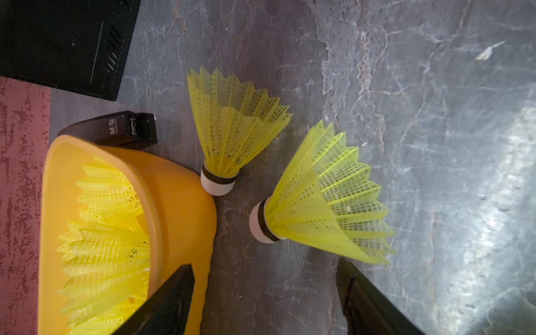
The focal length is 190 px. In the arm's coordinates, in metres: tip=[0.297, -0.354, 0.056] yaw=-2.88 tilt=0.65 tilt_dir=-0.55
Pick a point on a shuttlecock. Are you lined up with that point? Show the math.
Shuttlecock: pixel (345, 215)
Going straight down, the gripper lands at: (294, 240)
Error right in the picture ≈ 0.034 m
Error up in the picture ≈ 0.022 m
Picture right, in the arm's axes = (cos(yaw), sin(yaw)) = (cos(-2.88), sin(-2.88)) = (-0.966, -0.259)
Picture up, in the arm's axes = (-sin(yaw), cos(yaw)) = (0.259, -0.966)
Move = error right × picture right + error up × picture up = 0.034 × (-0.966, -0.259) + 0.022 × (0.259, -0.966) = (-0.027, -0.030) m
New position = tip + move = (0.297, -0.354) + (-0.027, -0.030) = (0.270, -0.384) m
Distance to move = √((-0.027)² + (-0.030)²) = 0.040 m
Lined up (within 0.02 m)? 0.040 ≥ 0.02, so no
